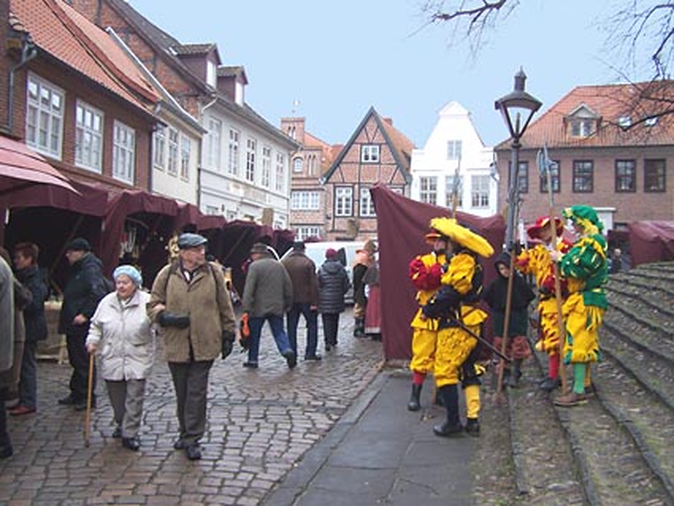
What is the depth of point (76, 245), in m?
7.652
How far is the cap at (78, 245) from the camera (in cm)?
772.0
